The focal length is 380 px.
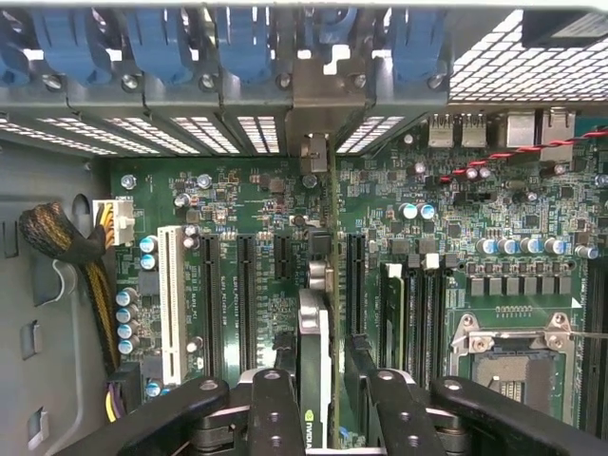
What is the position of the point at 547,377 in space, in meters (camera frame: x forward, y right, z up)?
(0.223, 0.147, -0.087)

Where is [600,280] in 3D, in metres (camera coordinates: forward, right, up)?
(0.219, 0.177, -0.029)

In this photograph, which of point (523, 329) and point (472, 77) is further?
point (523, 329)

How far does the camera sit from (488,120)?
0.647ft

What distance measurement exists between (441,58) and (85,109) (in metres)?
0.098

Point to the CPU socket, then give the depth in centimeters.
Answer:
[513, 367], 22.1 centimeters

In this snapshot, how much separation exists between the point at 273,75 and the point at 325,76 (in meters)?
0.014

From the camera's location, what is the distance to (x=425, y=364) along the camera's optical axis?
8.63 inches

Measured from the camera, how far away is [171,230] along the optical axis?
19.6 centimetres

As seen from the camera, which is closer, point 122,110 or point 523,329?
point 122,110

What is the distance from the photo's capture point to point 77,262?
152 millimetres

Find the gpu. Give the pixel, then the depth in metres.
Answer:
[315,381], 0.139 metres

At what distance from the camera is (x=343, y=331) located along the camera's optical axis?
0.705 ft

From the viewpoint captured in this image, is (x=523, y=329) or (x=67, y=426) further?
(x=523, y=329)

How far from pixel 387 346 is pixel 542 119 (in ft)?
0.473

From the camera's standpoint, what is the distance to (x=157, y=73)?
0.091m

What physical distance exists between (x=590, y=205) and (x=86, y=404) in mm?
302

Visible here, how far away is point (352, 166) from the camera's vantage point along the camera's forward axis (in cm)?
21.1

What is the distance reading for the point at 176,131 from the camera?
13.5cm
